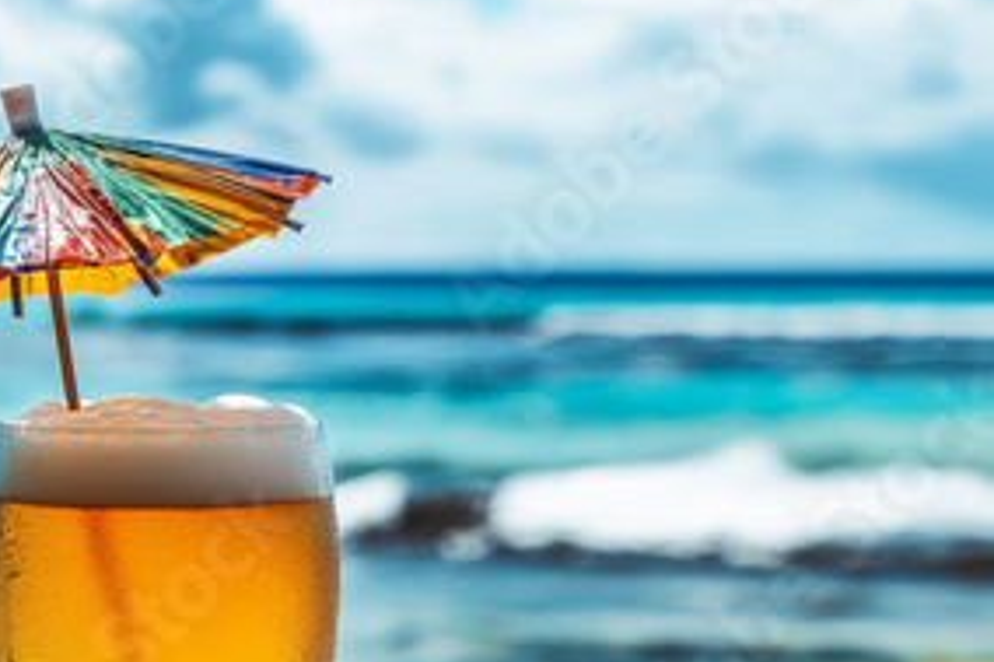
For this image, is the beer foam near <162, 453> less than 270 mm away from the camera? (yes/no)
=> No.
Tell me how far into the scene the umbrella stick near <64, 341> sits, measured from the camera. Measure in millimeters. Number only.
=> 677
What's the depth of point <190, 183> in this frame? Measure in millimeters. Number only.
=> 663
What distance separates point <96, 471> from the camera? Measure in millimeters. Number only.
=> 667
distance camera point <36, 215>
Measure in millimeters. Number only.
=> 640
